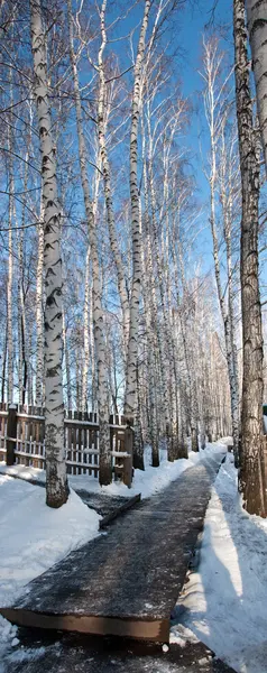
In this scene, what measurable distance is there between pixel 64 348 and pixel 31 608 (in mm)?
20148

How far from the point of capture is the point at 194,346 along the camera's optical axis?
2747 cm

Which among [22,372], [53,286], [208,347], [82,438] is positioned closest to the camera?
[53,286]

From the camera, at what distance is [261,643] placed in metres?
2.66

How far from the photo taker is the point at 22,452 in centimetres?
850

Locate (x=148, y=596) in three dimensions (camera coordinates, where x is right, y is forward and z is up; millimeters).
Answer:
(123, 3156, -2116)

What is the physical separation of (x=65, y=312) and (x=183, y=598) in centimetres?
1967

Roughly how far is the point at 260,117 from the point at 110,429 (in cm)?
720

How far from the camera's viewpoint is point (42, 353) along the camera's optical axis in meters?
14.2

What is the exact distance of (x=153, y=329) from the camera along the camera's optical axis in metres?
15.4

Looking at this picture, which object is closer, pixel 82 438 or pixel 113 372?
pixel 82 438

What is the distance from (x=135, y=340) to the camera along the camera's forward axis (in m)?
9.48

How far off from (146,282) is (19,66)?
9871 mm

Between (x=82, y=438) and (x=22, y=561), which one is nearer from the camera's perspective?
(x=22, y=561)

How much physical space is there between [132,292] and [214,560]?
632 cm

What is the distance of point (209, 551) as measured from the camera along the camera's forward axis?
4.53 metres

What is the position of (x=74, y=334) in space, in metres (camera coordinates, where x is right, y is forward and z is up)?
(-3.93, 25.88, 0.11)

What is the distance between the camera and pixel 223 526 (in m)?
5.43

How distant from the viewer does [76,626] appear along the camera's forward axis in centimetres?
280

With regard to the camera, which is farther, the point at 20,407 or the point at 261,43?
the point at 20,407

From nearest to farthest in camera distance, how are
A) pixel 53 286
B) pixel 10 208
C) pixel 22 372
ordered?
pixel 53 286 → pixel 10 208 → pixel 22 372

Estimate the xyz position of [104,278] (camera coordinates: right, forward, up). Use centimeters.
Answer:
(-150, 2036, 304)

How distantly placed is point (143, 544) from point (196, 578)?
93cm
